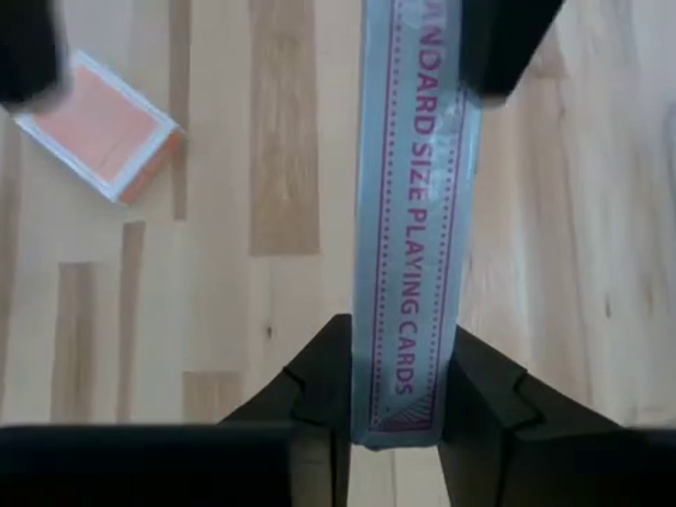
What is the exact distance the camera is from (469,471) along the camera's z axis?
0.242 feet

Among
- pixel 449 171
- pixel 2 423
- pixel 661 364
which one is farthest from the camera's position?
pixel 2 423

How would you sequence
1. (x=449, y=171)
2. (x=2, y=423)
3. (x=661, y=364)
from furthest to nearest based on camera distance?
(x=2, y=423), (x=661, y=364), (x=449, y=171)

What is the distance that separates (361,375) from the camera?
0.080 metres

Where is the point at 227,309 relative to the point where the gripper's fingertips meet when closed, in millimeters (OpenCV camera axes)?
(-85, 17, 192)

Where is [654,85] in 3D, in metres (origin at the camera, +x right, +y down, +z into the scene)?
(0.213, -0.114, 0.302)

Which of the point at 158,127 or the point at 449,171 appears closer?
the point at 449,171

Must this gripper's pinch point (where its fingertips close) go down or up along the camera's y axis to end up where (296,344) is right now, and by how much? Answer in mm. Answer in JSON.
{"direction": "down", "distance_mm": 39}

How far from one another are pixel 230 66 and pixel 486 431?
320 mm

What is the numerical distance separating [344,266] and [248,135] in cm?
11.3

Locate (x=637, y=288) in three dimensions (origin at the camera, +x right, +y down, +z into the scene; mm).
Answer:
(190, 22, 284)

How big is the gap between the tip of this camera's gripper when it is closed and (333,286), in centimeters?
19.0

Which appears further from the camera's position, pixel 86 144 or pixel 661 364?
pixel 86 144

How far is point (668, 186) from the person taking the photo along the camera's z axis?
11.48 inches

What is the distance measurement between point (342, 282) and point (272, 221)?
6.2 cm

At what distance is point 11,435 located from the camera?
0.036 m

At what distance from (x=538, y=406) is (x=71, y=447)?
0.056 m

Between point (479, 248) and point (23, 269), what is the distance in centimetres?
30.7

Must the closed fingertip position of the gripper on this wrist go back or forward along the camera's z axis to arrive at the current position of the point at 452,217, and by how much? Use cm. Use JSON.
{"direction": "back", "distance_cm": 3.7}

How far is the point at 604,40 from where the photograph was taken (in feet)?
1.014

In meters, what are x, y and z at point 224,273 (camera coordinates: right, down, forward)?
(-0.075, 0.014, 0.304)

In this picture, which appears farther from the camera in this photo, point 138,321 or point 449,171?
point 138,321

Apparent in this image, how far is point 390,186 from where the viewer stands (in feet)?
0.232

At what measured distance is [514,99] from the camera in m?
0.308

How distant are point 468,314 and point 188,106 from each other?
0.783ft

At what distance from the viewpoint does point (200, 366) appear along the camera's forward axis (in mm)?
296

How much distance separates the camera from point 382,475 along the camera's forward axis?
279 millimetres
